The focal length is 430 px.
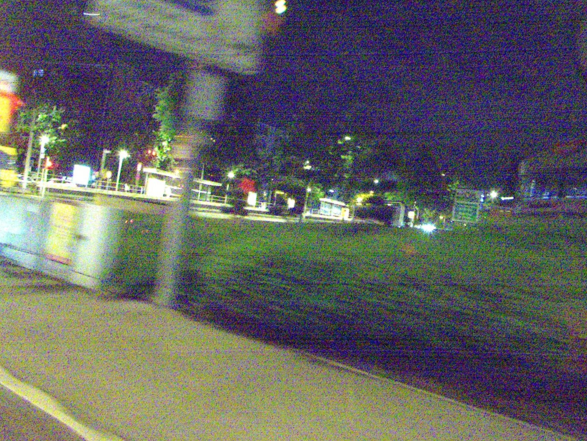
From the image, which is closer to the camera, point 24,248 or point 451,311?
point 451,311

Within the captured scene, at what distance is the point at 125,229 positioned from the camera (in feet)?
35.8

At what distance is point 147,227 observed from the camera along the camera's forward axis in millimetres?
11409

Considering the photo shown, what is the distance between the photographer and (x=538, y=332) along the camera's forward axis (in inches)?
147

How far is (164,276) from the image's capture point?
703cm

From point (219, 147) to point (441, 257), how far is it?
27695 millimetres

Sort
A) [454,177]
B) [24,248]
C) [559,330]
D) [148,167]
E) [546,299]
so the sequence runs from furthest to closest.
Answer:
[454,177] → [148,167] → [24,248] → [546,299] → [559,330]

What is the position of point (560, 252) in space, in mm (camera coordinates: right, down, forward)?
(3276, 374, 5210)

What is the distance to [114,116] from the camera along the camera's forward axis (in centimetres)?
7889

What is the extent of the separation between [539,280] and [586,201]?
47057 mm

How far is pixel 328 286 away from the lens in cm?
477

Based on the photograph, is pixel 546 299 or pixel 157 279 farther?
pixel 157 279

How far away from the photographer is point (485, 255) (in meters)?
4.49

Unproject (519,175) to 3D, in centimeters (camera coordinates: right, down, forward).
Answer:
(2947, -559, 5561)

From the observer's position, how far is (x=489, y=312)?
3944 millimetres

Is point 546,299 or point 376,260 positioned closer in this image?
point 546,299

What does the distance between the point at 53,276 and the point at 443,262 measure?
576cm

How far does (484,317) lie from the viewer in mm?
3899

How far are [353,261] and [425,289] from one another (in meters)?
0.90

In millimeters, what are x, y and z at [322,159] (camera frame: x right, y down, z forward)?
(2755, -5472, 40479)

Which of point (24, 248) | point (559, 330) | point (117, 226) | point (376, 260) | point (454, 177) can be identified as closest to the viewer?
point (559, 330)

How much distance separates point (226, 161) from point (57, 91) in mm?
35528

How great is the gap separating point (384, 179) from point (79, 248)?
850cm
